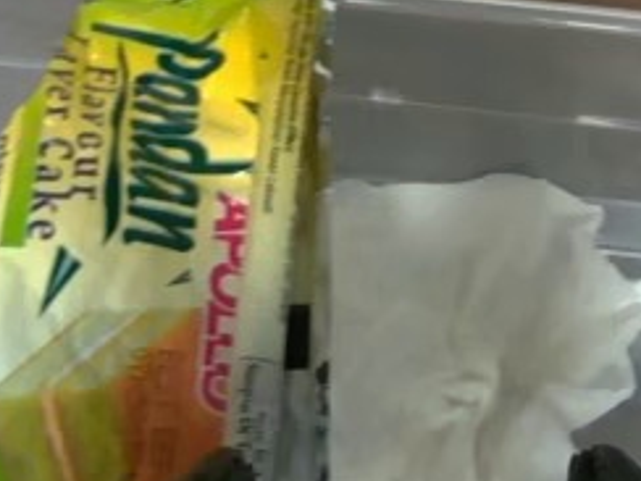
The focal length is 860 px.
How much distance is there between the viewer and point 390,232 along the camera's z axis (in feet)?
0.683

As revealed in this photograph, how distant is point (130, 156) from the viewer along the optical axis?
0.116 metres

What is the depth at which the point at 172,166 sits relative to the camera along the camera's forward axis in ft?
0.375

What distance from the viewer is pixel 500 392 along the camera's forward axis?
0.641 ft

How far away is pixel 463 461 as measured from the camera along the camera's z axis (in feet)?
0.631

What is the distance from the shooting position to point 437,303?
0.663 feet
